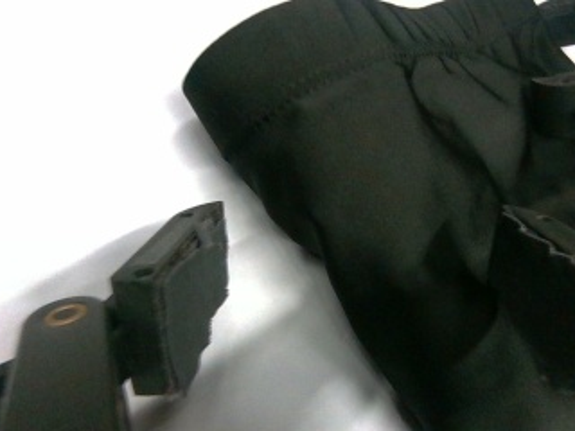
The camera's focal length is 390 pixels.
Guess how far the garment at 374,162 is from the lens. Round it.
9 cm.
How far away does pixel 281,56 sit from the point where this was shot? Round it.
10 cm.
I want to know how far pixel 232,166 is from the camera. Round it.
11 cm.
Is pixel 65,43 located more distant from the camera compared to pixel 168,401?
Yes.
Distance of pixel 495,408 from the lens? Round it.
8 cm.
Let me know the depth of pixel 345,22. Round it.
10 cm.
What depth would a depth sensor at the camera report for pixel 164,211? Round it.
11 cm.
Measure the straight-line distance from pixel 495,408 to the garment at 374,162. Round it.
6 cm.
